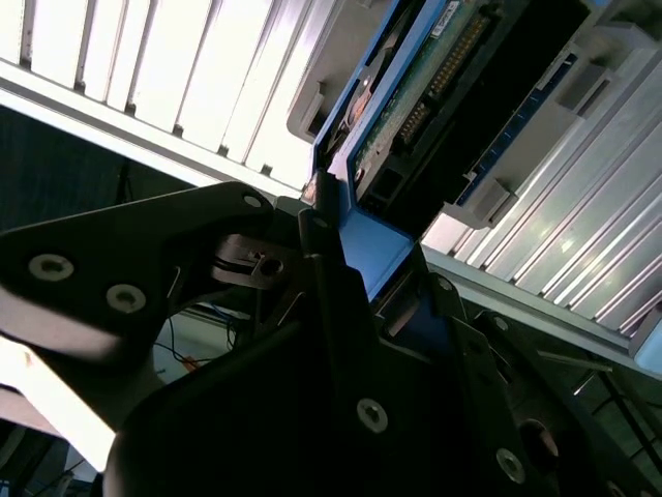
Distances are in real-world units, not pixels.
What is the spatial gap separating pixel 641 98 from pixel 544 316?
23.8cm

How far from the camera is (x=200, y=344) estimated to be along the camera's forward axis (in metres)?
1.41

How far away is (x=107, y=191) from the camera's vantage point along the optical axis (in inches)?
49.53

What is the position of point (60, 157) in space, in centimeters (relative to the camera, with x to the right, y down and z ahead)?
(-79.9, -26.2, 120.3)

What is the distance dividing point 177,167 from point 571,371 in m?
1.63

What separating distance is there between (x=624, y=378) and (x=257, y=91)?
1705 mm

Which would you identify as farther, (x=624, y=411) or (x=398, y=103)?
(x=624, y=411)

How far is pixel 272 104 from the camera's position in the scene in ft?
1.08

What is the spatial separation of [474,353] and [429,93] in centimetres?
7.3

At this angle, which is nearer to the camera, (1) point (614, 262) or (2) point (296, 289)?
(2) point (296, 289)

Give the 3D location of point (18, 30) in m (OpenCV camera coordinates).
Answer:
(-0.230, -0.159, 0.299)

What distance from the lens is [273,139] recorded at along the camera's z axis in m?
0.35

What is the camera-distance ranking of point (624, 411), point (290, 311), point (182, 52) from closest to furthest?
1. point (290, 311)
2. point (182, 52)
3. point (624, 411)

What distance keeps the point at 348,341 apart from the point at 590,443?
5.8 centimetres

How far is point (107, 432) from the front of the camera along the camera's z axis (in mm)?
60

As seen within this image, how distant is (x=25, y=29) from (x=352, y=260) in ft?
1.08

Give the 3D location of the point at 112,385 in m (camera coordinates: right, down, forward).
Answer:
(-0.035, 0.022, 0.065)

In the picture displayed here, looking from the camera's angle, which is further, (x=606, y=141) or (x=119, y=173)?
(x=119, y=173)

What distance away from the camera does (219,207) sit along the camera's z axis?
10.0 cm

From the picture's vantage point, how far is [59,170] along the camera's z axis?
1.23 metres

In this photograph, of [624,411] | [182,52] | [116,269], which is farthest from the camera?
[624,411]

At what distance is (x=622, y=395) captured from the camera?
149.7cm

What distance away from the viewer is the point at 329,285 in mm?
87
